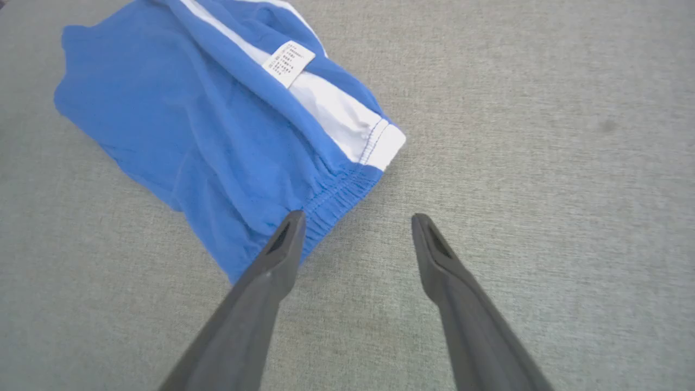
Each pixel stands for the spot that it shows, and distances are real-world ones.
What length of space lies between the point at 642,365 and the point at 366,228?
0.15 m

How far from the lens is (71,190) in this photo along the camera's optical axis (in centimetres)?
19.9

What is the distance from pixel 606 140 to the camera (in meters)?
0.15

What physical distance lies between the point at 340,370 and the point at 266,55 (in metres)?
0.19

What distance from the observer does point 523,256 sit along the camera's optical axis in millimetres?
141

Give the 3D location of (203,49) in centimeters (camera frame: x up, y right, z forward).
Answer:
(9.9, -9.9, 18.1)

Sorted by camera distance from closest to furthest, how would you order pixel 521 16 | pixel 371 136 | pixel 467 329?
pixel 467 329
pixel 371 136
pixel 521 16

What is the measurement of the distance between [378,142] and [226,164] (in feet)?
0.28

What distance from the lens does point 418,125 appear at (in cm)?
16.8

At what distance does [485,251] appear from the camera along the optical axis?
0.474 ft

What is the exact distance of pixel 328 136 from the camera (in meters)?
0.14

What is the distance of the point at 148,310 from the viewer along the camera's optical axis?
0.17 metres

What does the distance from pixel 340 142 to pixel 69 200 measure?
21.8 centimetres

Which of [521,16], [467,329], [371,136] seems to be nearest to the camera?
[467,329]

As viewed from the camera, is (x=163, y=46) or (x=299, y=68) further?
(x=163, y=46)

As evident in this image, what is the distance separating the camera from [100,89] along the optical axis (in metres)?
0.20

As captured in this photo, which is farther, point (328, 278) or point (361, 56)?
point (361, 56)

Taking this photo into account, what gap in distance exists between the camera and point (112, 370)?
17.1 cm

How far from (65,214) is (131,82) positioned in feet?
0.37

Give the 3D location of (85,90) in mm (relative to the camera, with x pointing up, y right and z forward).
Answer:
(78, -198, 195)

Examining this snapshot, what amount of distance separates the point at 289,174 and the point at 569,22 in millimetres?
215

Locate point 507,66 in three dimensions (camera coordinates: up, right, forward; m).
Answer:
(0.083, 0.104, 0.171)

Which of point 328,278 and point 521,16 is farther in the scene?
point 521,16
